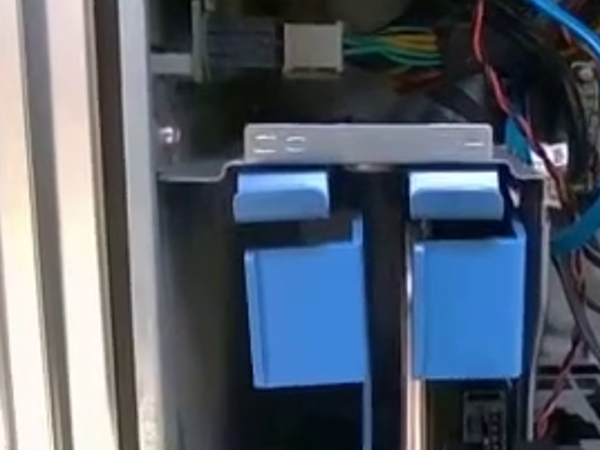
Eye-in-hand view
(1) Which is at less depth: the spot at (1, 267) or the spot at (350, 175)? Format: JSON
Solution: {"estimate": "spot at (350, 175)"}
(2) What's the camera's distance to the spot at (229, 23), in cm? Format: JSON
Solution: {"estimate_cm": 17}
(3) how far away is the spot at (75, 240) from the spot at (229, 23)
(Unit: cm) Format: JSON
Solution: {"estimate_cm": 18}
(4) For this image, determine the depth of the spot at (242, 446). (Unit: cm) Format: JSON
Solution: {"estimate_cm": 25}
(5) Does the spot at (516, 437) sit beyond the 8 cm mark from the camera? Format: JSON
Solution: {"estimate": true}
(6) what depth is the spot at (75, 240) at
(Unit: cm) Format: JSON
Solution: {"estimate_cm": 33}
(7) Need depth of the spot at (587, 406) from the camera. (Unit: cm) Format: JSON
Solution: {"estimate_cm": 26}
